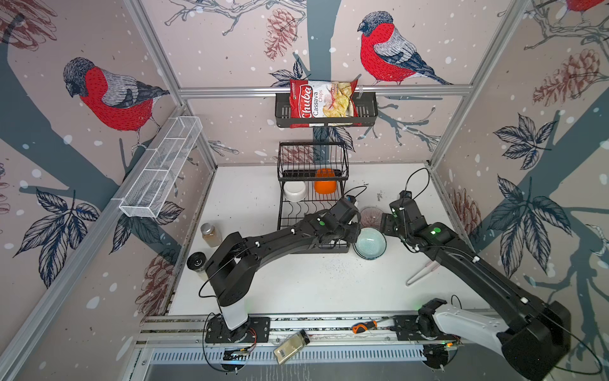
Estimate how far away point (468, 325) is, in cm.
54.1
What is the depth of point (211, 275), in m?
0.47
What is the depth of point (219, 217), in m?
1.03
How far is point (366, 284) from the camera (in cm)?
84.7
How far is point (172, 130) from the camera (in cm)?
86.8
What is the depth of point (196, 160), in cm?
112.9
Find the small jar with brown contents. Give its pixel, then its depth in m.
(211, 235), 0.878 m
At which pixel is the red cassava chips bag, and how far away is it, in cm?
(313, 103), 88.4 cm
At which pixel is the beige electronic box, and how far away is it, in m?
(284, 351), 0.676 m
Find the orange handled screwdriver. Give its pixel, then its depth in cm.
(361, 327), 73.4 cm
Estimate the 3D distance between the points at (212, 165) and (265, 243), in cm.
89.5
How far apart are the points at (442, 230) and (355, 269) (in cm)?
42.0
